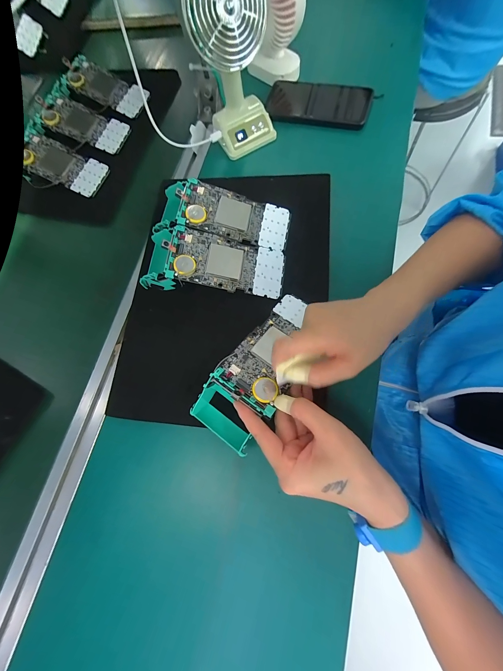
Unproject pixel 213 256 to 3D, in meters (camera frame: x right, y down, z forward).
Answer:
(-0.045, -0.093, 0.304)

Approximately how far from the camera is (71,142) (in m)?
0.43

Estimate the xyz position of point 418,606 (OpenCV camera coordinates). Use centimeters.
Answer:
(13.4, 21.7, 20.6)

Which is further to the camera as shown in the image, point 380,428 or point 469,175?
point 469,175

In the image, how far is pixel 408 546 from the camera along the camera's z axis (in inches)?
7.51

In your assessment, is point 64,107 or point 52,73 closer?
point 64,107

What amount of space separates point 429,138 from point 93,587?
1.76 meters

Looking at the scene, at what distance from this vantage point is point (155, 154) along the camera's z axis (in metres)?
0.49

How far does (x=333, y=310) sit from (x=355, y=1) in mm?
766

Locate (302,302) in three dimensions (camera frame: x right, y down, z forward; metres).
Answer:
(0.060, -0.039, 0.303)

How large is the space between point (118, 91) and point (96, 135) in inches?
4.07

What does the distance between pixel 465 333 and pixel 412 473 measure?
7.16 inches

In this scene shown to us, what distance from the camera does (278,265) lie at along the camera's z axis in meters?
0.32

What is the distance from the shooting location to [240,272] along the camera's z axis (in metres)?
0.30

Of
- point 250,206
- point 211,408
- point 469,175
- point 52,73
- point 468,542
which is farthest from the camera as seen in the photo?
point 469,175

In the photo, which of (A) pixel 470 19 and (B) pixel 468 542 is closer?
(B) pixel 468 542

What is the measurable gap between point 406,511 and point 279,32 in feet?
2.04

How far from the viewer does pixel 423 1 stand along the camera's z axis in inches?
21.22

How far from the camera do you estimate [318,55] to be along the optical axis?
25.51 inches

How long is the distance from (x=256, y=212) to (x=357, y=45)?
651mm

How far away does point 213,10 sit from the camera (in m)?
0.27

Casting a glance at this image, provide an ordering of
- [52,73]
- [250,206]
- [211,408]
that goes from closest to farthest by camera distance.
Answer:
1. [211,408]
2. [250,206]
3. [52,73]

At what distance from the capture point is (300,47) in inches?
25.17
